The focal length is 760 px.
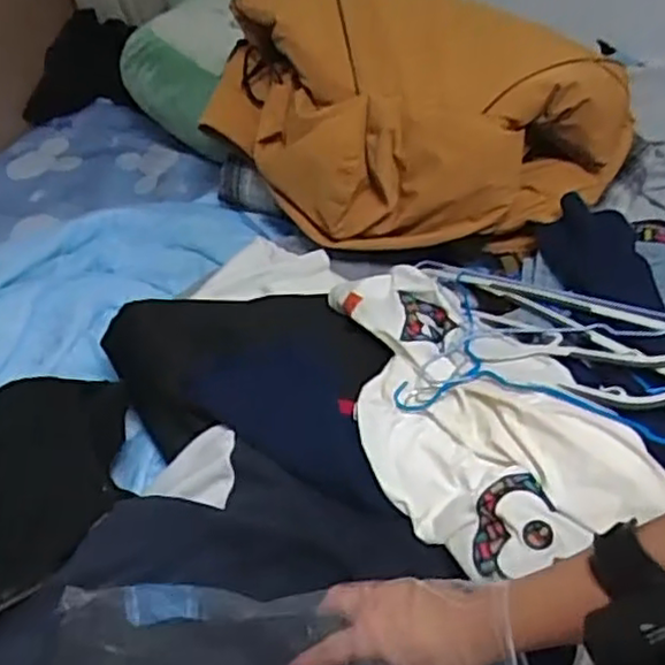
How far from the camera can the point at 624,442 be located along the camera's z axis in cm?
72.6

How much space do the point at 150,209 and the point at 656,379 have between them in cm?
87.8

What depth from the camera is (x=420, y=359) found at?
866 millimetres

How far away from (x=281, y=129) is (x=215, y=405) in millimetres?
465

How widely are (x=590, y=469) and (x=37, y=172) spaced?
114.1 cm

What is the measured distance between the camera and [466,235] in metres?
1.05

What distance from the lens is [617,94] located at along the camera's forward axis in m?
1.11

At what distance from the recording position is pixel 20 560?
0.70m

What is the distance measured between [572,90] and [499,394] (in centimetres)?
45.1

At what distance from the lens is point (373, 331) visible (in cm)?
89.0

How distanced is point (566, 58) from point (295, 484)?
716 mm

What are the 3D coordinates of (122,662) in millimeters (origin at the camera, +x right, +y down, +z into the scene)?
(-155, 244, 565)

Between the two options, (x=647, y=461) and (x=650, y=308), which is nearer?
(x=647, y=461)

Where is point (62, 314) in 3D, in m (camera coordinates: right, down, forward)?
(-0.392, -0.026, 1.116)

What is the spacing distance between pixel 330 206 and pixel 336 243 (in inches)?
2.12

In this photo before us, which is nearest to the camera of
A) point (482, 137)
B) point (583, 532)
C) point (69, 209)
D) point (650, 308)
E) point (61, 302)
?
point (583, 532)

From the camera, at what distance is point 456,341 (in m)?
0.89

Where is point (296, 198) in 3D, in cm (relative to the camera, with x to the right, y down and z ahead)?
(-5.1, -18.7, 106.9)

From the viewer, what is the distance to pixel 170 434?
34.45 inches

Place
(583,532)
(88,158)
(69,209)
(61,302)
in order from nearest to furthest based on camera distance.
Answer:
(583,532) < (61,302) < (69,209) < (88,158)

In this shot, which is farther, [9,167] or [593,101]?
[9,167]

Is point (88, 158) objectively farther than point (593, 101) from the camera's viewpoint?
Yes

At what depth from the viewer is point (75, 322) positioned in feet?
3.46
